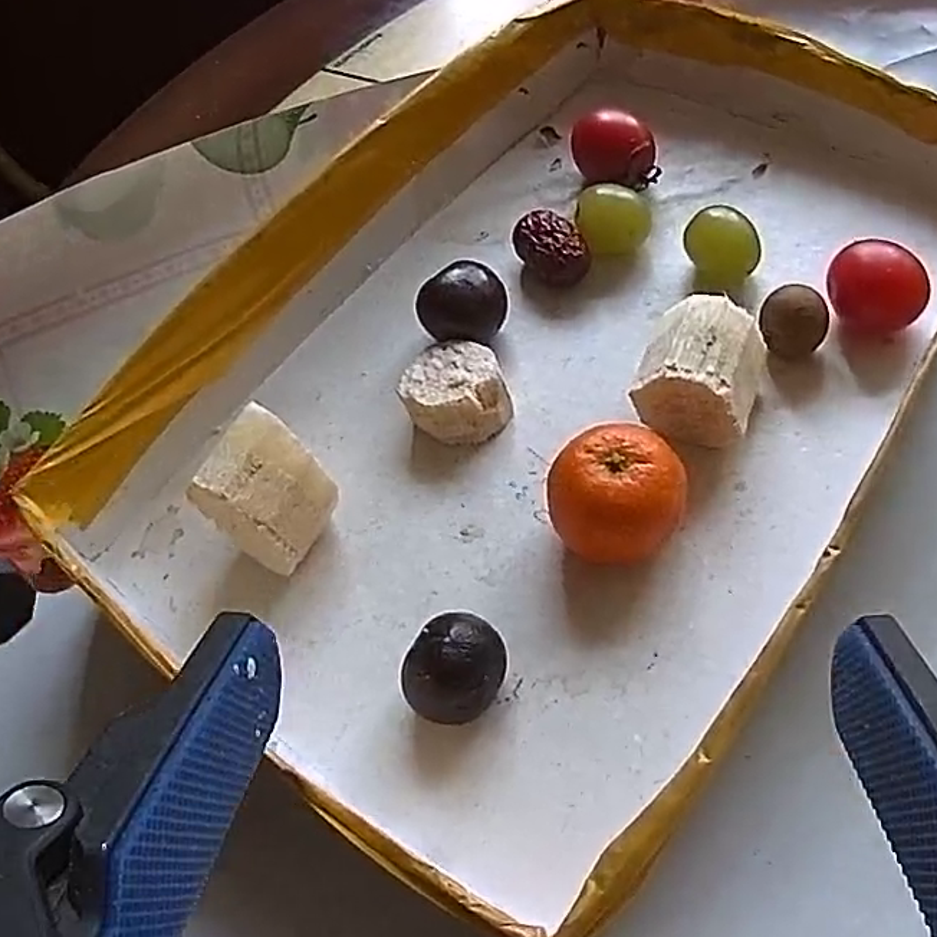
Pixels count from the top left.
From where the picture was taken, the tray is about 19.1 cm away.
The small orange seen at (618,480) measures 3.5 cm across.
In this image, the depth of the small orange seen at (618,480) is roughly 21.5 cm.
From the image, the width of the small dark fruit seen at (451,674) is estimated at 2.3 cm.
